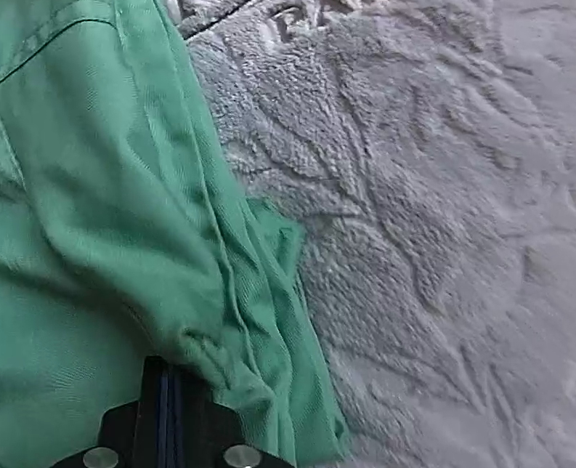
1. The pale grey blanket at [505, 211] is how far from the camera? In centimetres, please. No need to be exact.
It's about 11 centimetres away.
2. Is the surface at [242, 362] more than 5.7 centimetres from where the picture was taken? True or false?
true
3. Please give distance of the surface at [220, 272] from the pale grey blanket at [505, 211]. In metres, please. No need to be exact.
approx 0.08 metres
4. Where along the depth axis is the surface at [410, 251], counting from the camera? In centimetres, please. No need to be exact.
The camera is 12 centimetres from the surface at [410, 251].
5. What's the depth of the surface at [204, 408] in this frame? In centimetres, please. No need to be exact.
Around 10 centimetres.
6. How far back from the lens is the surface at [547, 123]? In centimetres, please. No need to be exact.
It's roughly 10 centimetres from the lens.
